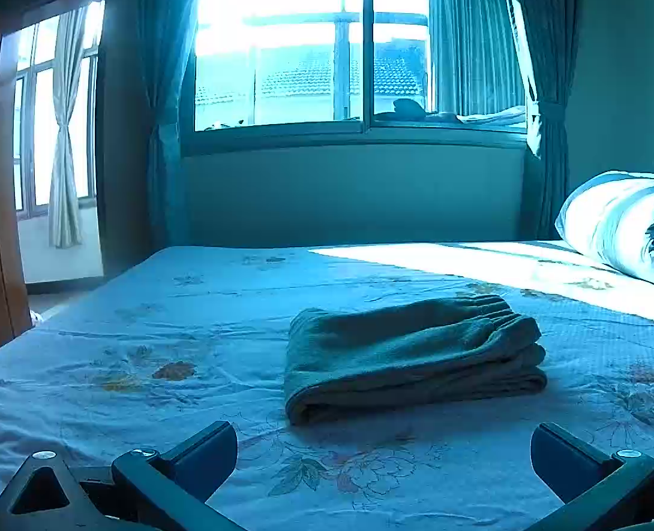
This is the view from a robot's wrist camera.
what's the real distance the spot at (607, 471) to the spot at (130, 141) 2.09 m
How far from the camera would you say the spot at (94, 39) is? 3.17 m
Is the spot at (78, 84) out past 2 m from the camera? Yes
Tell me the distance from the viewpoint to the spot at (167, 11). 1.65 m
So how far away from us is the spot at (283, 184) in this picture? 1.92 m
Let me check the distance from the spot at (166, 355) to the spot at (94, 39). 3.78 m
